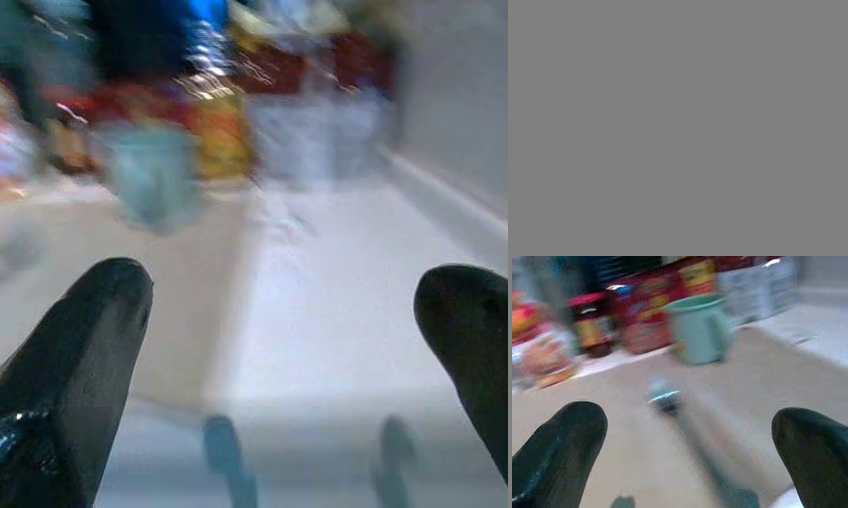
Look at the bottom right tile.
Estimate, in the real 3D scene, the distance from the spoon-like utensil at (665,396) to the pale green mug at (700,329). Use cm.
Close to 10.9 cm.

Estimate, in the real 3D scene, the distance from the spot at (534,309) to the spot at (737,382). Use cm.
Close to 32.1 cm.

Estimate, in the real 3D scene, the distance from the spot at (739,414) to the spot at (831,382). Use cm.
Close to 10.8 cm.

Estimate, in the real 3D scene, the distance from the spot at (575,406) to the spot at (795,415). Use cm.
Close to 7.1 cm.

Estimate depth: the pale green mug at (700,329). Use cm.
The depth is 37.4 cm.

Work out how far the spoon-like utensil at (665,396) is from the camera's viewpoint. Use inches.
Approximately 12.8 in.

